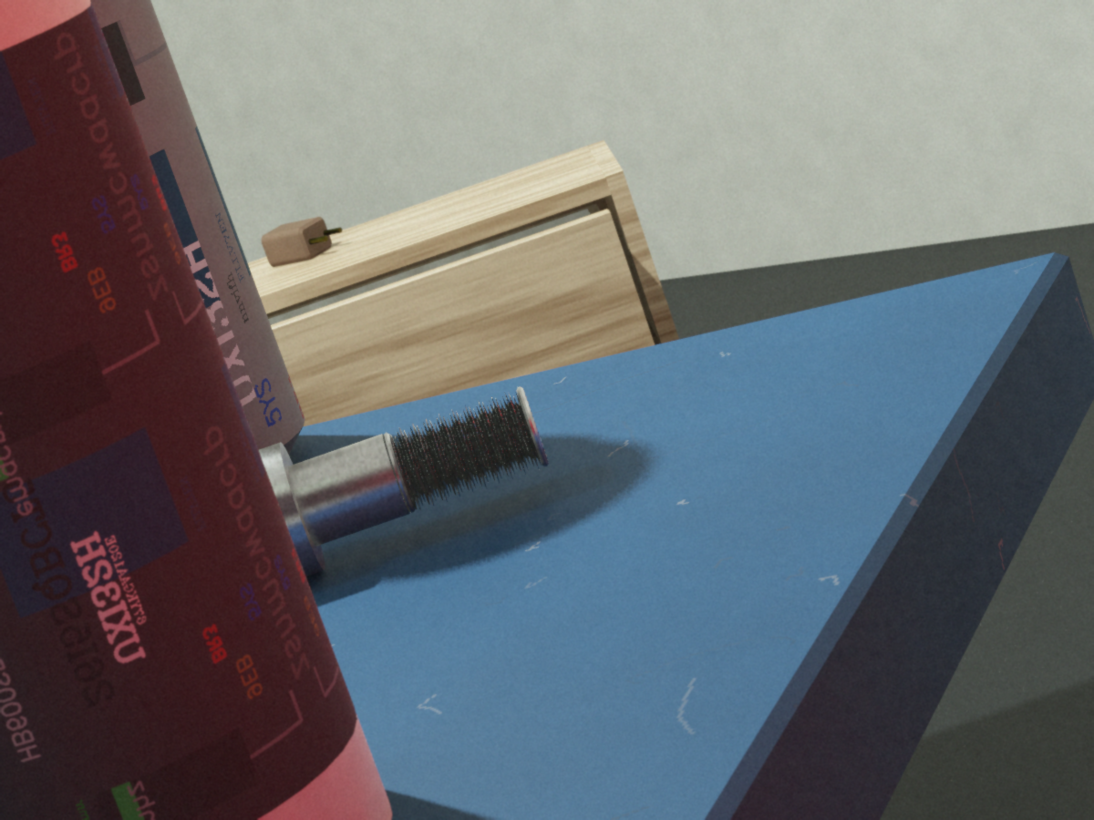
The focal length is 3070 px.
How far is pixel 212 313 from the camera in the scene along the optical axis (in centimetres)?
62.9

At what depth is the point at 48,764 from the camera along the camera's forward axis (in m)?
0.394

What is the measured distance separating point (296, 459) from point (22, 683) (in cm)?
26.3

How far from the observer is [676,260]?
501.7 centimetres

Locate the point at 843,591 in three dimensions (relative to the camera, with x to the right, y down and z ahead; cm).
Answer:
(4.4, 2.7, 45.9)

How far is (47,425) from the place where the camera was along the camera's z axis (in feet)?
1.266

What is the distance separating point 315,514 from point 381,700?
0.258ft

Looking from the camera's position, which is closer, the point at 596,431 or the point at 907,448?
the point at 907,448

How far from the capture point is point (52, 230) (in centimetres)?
38.6

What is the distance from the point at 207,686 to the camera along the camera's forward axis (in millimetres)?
399

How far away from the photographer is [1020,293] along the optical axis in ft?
1.924

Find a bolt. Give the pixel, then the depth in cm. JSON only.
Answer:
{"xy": [395, 474], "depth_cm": 55.4}

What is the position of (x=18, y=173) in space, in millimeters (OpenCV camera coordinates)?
(-66, -29, 383)

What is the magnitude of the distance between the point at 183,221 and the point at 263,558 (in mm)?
226

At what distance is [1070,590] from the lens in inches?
121.64

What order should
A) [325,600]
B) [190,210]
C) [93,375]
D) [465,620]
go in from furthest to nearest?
[190,210], [325,600], [465,620], [93,375]

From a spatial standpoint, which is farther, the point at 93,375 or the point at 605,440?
the point at 605,440
